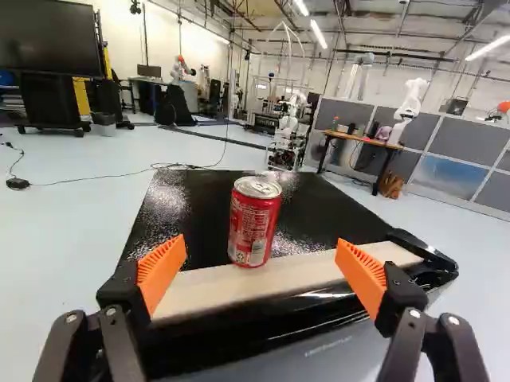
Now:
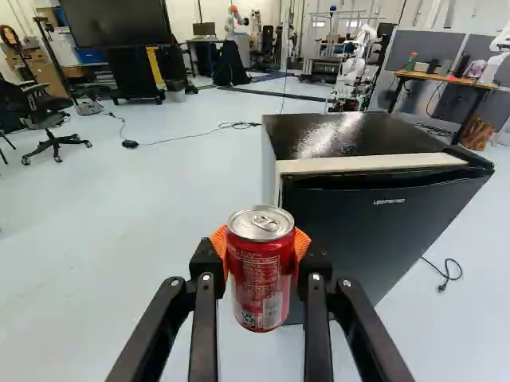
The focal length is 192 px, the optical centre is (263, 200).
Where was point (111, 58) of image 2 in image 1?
[23, 83]
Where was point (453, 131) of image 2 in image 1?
[372, 182]
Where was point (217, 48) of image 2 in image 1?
[163, 90]
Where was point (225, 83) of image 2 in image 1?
[167, 122]
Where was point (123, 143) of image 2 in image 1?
[8, 182]
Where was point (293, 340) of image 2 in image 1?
out of view
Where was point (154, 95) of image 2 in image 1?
[76, 126]
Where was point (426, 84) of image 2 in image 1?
[348, 143]
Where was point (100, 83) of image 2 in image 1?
[7, 107]
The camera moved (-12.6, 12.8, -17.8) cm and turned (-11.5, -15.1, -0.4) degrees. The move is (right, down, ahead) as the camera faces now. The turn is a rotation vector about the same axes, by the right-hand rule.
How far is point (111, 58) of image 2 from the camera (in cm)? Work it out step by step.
In image 1: (23, 83)
Lens distortion: too large to triangulate
Estimated depth ~ 313.5 cm
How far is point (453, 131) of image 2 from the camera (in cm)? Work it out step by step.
In image 1: (372, 182)
Lens distortion: small
Without the rotation = (372, 182) rotated by (11.5, 15.1, 0.4) degrees = (461, 134)
Shift in x = 461 - 453 = 8 px, too small to triangulate
Estimated depth ~ 277.9 cm
